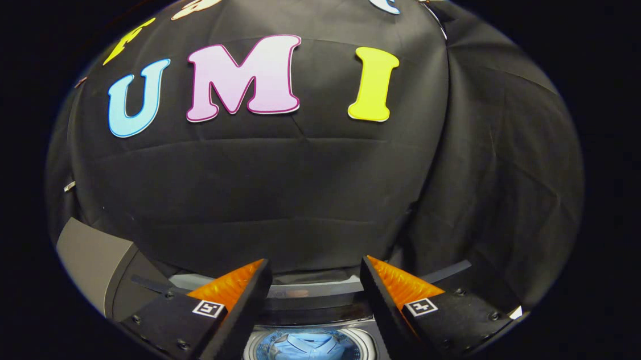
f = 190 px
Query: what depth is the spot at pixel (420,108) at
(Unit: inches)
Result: Approximately 22.0 in.
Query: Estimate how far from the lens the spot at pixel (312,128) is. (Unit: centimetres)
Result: Depth: 53.8 cm.
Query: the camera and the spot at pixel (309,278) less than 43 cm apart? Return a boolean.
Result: false
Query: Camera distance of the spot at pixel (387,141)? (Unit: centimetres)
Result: Its depth is about 59.6 cm.
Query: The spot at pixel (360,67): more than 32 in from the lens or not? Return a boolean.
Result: false
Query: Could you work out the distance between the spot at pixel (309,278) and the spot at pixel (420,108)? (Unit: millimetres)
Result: I'd say 1039 mm.
